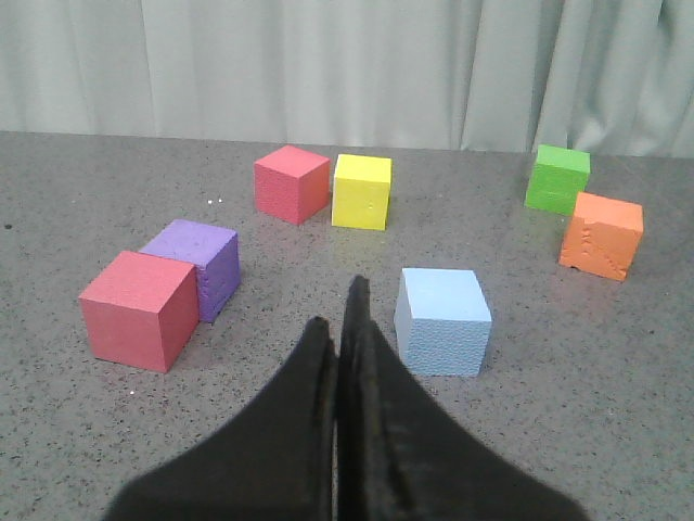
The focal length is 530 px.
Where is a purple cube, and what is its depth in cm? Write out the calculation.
Position in the image: (208, 246)
Edges: (172, 222), (233, 292)
Apparent size = √((233 - 172)² + (292 - 222)²) = 93 px
Actual size ≈ 8.0 cm
Distance from the camera = focal length · actual size / apparent size = 530 · 8.0 / 93 = 45.6 cm
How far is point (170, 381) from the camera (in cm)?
39.5
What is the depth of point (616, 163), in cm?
78.5
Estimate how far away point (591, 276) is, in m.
0.541
